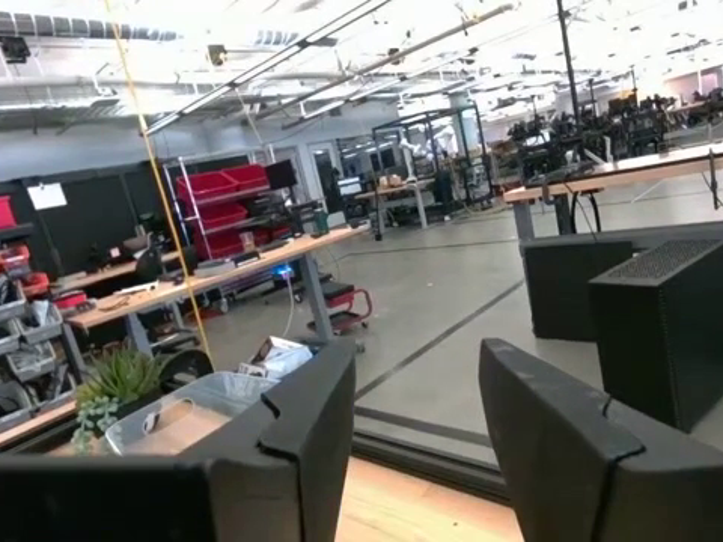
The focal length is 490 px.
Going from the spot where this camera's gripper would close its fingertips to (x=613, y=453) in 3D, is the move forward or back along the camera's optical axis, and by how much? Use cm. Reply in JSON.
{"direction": "back", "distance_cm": 5.1}

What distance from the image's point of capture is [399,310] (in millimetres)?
3707

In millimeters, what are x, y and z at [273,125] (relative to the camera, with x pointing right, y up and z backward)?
(-914, 1515, -5106)

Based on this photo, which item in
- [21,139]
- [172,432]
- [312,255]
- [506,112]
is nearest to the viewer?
[172,432]

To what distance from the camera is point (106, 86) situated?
437.2 cm

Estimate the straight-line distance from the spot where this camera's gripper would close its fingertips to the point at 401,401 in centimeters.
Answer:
231.2

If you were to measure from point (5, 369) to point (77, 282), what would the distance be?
198.5 cm

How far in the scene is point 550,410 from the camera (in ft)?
0.24

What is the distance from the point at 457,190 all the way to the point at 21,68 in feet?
13.66

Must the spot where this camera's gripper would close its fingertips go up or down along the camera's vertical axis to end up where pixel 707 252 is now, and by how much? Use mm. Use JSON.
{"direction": "up", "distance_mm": 84}

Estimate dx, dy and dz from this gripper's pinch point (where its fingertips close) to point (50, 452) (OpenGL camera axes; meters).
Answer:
(-0.432, -0.226, -0.549)

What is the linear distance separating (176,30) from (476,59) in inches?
111.55

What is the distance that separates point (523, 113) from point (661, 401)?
161.60 inches

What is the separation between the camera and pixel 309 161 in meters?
5.23

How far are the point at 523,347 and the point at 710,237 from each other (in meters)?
1.01

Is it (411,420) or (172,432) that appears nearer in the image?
(172,432)

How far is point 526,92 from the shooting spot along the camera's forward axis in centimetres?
496.7

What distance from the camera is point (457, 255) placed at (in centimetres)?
495.5

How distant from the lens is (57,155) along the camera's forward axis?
4.38 metres

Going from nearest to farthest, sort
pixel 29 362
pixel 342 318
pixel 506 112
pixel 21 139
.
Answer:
pixel 29 362, pixel 342 318, pixel 21 139, pixel 506 112

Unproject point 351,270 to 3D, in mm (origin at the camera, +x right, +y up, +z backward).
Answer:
(-98, 8, -5117)

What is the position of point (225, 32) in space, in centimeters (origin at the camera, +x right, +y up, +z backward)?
(-118.2, 207.5, -424.8)

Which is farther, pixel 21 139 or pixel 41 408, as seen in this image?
pixel 21 139

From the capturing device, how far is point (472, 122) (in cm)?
518.0

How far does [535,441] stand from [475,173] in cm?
554.2

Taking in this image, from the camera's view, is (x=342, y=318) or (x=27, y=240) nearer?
(x=27, y=240)

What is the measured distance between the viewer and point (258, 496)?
4.4 cm
